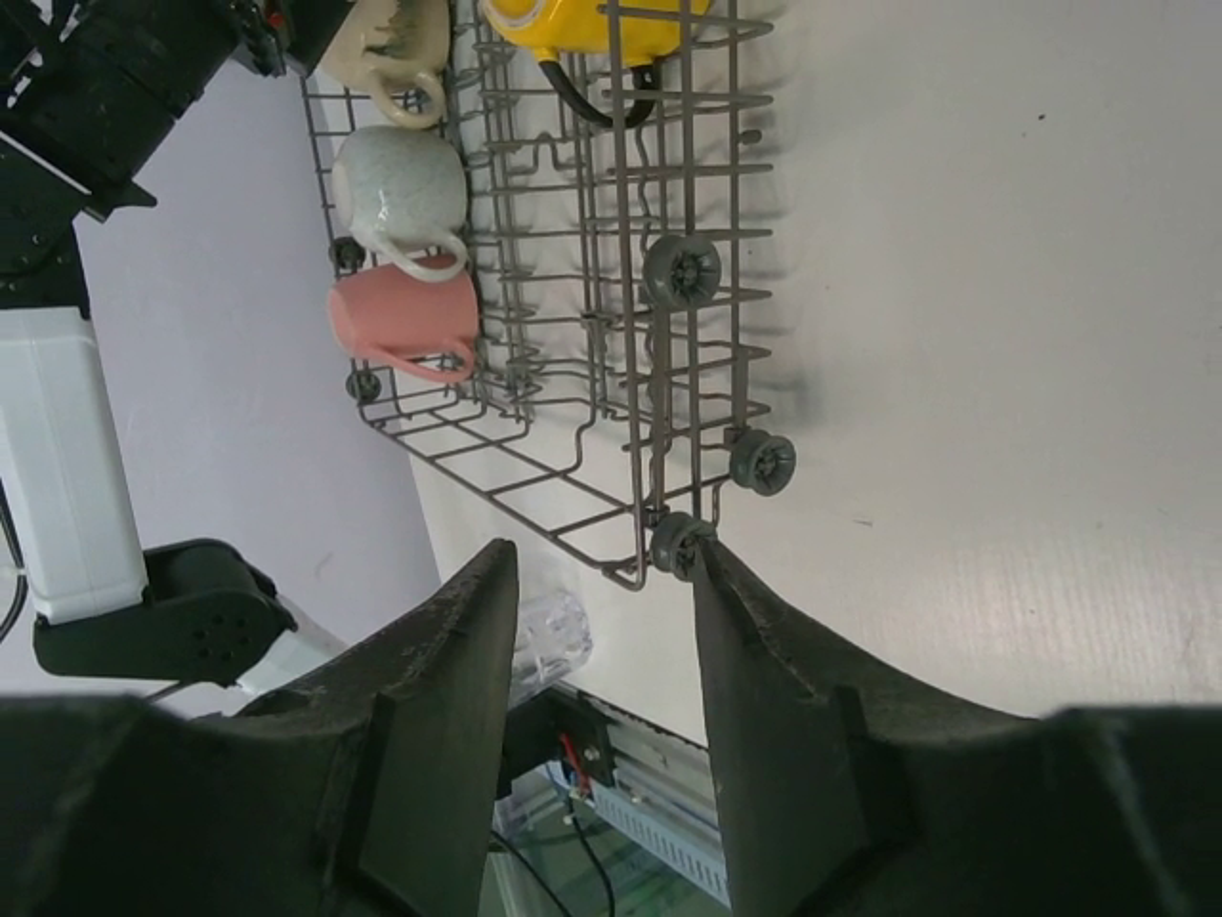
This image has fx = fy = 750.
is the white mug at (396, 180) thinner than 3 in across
no
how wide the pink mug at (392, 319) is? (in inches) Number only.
3.0
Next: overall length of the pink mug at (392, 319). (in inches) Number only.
4.6
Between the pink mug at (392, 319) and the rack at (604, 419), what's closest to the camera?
rack
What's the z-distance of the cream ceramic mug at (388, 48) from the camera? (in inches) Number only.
20.8
